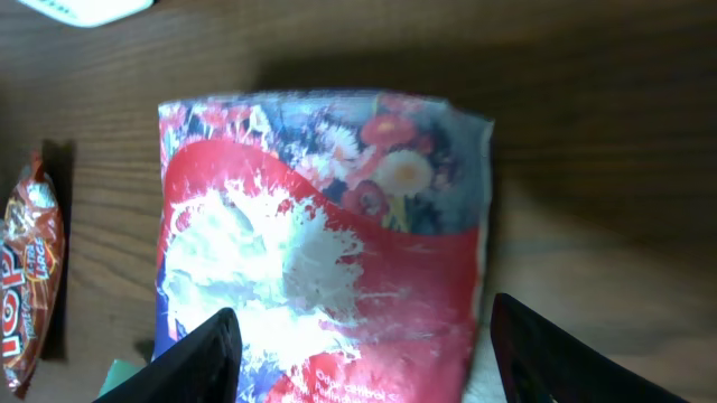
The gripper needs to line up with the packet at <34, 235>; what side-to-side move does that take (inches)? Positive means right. -9.3
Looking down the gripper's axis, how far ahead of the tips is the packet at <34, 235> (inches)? 6.2
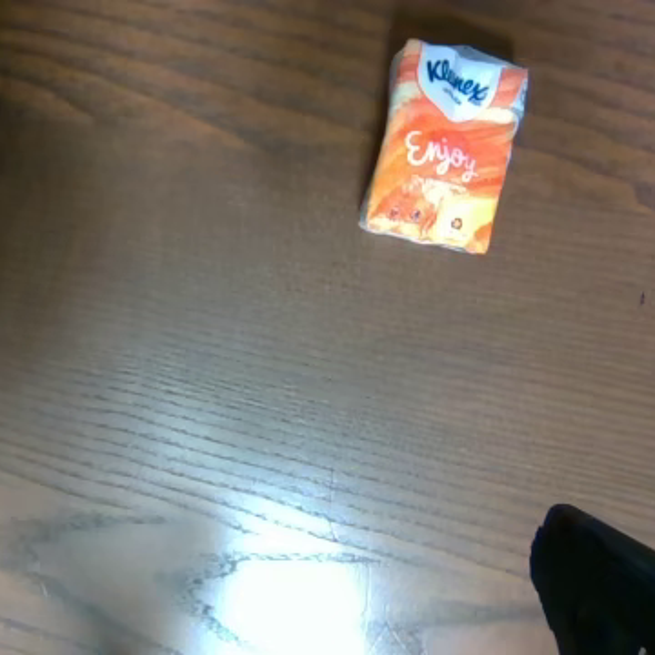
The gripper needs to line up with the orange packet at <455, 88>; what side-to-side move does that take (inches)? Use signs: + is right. 3.2
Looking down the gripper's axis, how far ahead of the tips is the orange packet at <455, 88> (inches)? 6.9
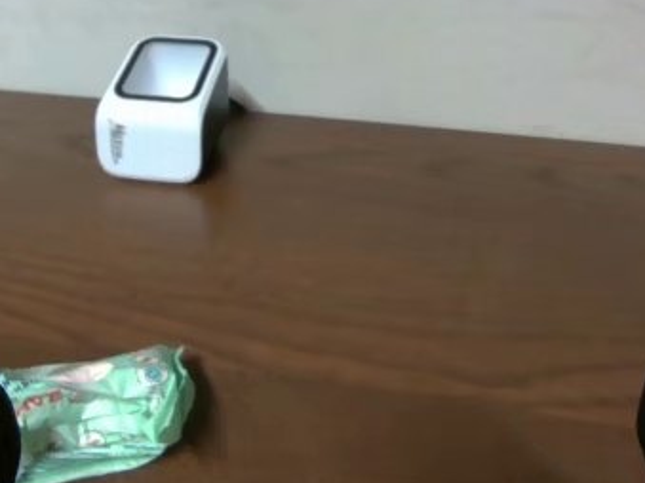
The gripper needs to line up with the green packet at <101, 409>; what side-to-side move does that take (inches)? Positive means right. -3.5
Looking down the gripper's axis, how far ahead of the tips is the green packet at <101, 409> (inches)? 4.9
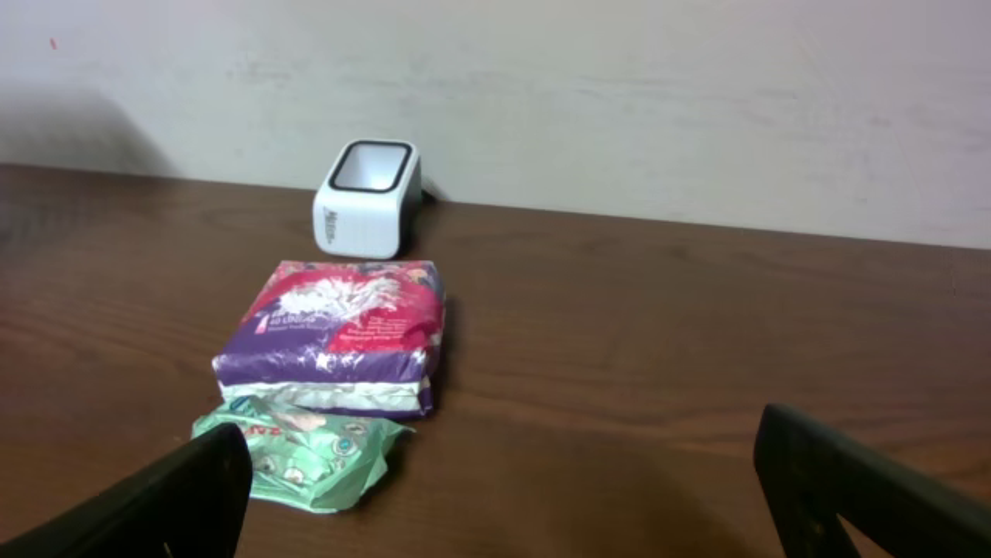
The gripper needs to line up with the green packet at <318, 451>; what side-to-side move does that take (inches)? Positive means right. -3.5
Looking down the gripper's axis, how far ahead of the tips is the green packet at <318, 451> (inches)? 4.8
